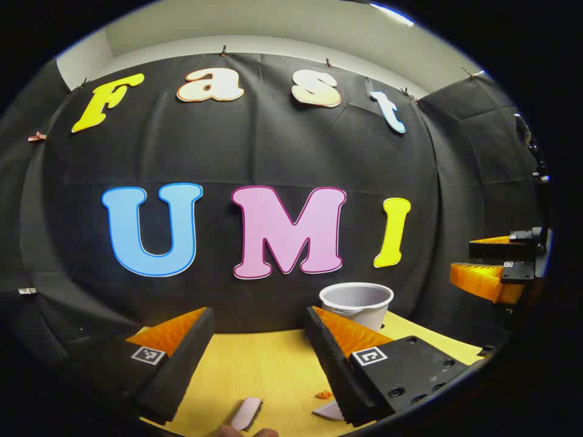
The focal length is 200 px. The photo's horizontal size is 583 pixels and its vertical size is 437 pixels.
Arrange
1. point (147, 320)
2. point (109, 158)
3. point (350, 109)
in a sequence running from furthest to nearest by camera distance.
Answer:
point (350, 109) → point (147, 320) → point (109, 158)

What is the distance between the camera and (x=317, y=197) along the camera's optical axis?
21.99 inches

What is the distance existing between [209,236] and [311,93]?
64.5 cm

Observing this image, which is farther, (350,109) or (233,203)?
(350,109)

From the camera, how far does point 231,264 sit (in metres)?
0.502

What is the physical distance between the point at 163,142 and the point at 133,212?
0.247m

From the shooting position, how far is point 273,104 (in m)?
0.522

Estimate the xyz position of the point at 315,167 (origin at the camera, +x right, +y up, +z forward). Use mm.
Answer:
(74, 170, 551)

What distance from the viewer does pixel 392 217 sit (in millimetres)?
652

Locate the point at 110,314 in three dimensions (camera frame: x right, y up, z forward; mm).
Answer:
(-624, -401, 378)

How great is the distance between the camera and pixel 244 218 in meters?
0.498

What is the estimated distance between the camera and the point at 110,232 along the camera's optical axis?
379 millimetres

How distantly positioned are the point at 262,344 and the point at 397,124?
1.091 metres

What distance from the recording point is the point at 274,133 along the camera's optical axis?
52.0cm

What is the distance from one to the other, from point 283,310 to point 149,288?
0.434 m

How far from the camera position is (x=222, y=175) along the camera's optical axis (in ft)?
1.569

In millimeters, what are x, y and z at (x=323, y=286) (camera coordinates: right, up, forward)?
(109, -246, 586)

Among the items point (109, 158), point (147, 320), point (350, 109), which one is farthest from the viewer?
point (350, 109)

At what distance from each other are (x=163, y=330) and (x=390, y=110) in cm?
100.9

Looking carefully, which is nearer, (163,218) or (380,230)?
(163,218)

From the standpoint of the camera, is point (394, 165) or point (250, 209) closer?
point (250, 209)

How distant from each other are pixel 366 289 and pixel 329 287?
0.406 ft

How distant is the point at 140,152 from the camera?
1.327 feet
